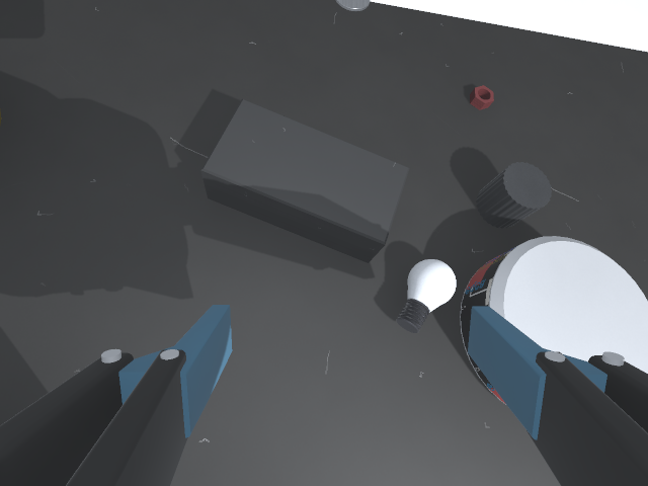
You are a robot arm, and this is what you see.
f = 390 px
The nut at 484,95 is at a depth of 25.4 cm.
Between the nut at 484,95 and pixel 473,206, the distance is 8.2 cm.
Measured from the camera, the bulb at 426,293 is 18.1 cm away.
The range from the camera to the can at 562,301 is 17.4 cm.
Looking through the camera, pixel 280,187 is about 17.5 cm away.
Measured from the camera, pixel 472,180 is 23.2 cm away.
